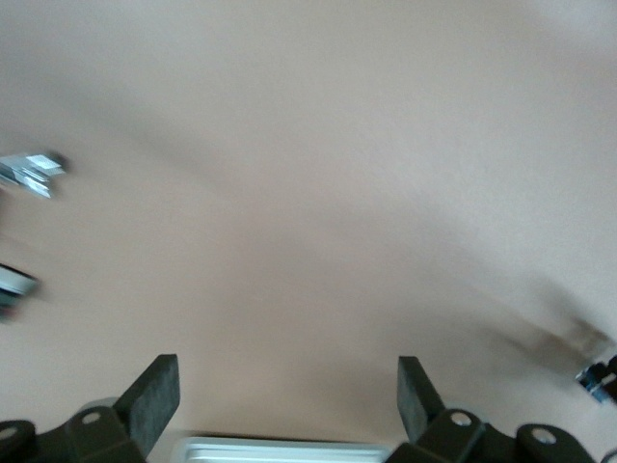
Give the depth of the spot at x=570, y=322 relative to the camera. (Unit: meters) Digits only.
0.485
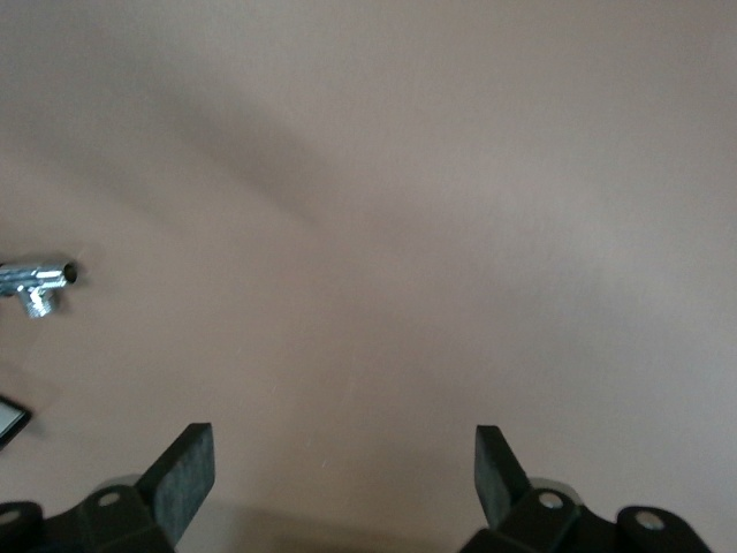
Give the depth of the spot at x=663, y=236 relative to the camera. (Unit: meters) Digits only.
0.311
